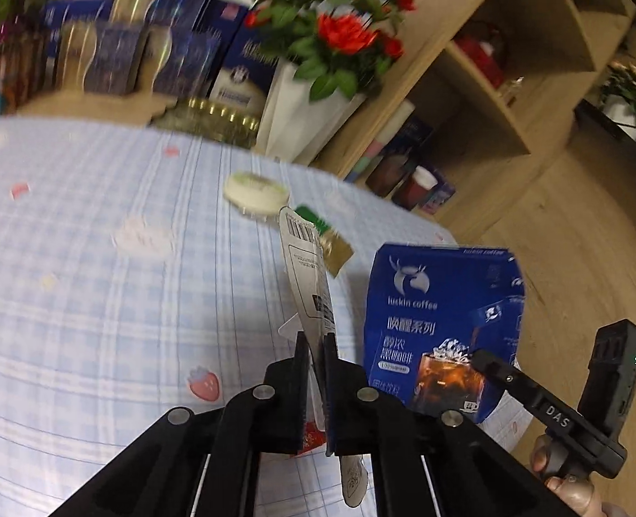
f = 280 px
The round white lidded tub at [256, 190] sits 31.7 cm from the camera.
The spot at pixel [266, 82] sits 57.3 cm from the camera.
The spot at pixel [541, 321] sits 54.8 cm from the camera.
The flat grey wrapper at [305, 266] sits 13.1 cm from the camera.
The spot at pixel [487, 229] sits 73.3 cm from the camera.
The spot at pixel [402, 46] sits 38.4 cm from the camera.
